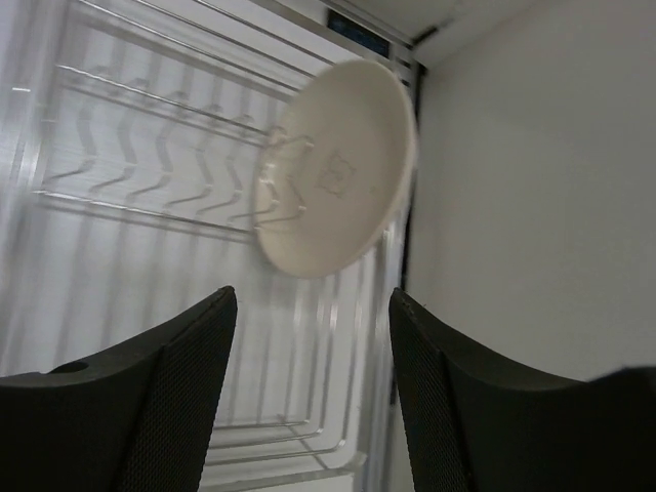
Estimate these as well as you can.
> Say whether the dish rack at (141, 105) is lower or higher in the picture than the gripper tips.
higher
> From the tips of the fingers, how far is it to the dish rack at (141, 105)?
32.7 cm
